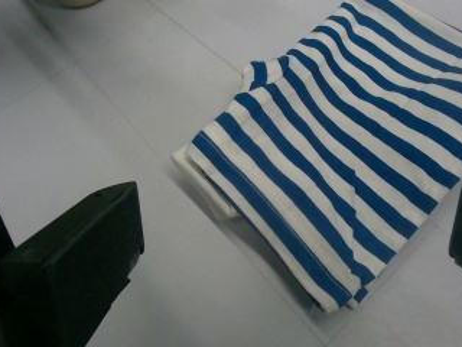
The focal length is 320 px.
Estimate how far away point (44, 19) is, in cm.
31.5
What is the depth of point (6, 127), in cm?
25.4
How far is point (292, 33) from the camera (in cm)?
26.8
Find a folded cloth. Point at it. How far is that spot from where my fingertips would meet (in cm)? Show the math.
Where the fingertips would meet: pixel (289, 191), depth ≈ 11.2 cm
Folded cloth: pixel (364, 158), depth ≈ 19.0 cm
Forward = object depth - fingertip depth = 19.0 - 11.2 = 7.8 cm
Right of the fingertips ≈ 5.1 cm
Down from the fingertips ≈ -1.5 cm
Total distance = √(forward² + right² + down²) = √(7.8² + 5.1² + (-1.5)²) = 9.4 cm
